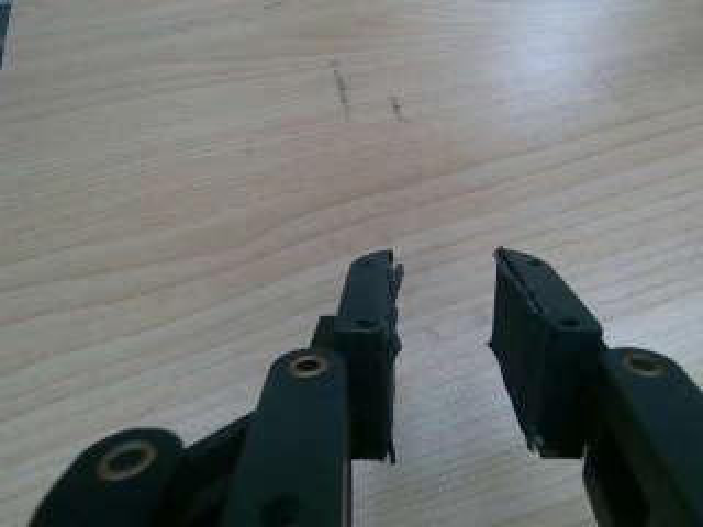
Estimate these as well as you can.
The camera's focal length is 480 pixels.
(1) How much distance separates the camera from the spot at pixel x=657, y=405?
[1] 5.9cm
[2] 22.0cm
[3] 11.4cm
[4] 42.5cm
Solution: [1]
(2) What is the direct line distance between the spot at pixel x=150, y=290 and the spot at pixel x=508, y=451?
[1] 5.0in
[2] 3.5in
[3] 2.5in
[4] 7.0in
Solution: [1]
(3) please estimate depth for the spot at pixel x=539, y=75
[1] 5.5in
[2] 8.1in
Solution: [2]
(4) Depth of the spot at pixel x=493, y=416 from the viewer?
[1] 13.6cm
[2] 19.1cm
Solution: [1]
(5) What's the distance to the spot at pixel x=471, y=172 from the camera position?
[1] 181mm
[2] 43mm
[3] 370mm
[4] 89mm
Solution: [1]
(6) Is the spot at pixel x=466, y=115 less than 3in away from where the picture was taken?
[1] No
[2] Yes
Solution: [1]
